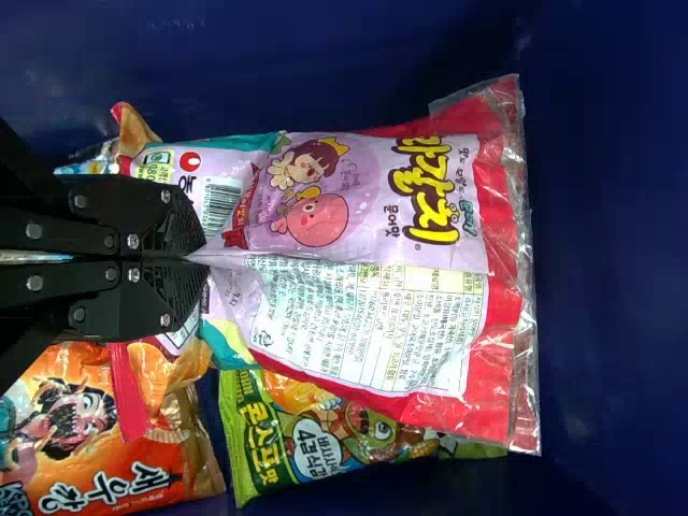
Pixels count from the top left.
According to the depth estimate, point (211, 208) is 18.7 cm from the camera.
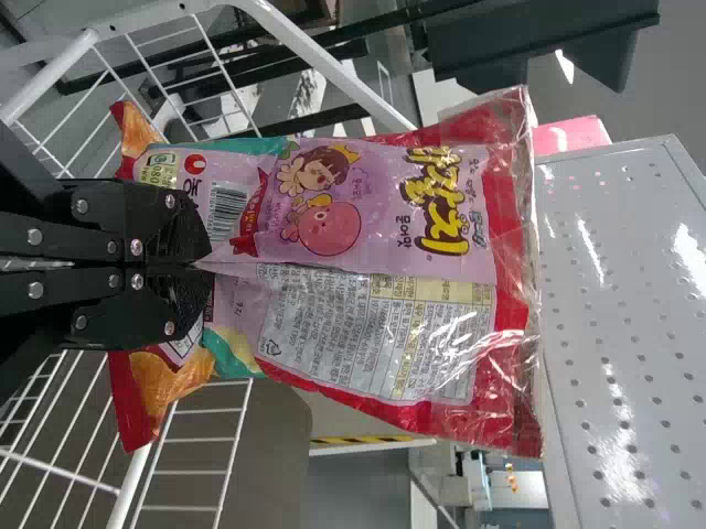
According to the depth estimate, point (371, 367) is 17.6 cm from the camera.
